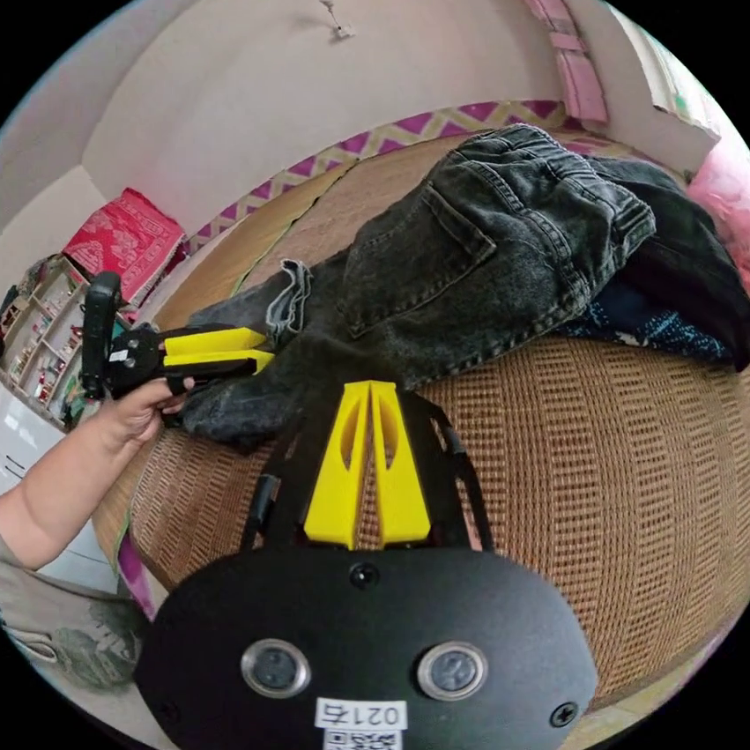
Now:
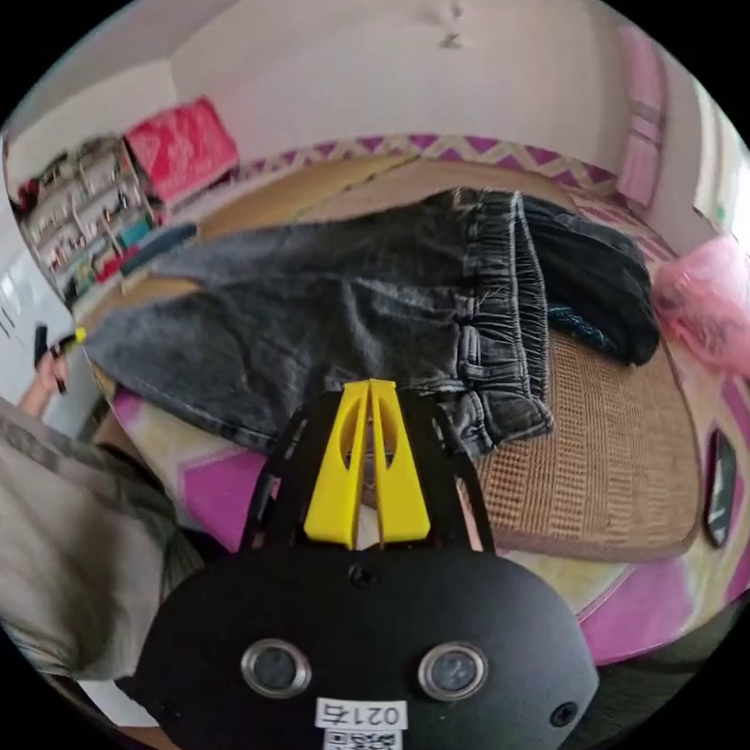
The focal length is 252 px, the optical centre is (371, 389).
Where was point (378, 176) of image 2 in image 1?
[323, 197]
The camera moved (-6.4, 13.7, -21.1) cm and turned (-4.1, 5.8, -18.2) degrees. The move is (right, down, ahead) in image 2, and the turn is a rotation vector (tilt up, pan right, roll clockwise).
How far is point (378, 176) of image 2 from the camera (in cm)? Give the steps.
Same point in image 1: (323, 197)
Lens distortion: too large to triangulate
Depth by eye ≈ 134.3 cm
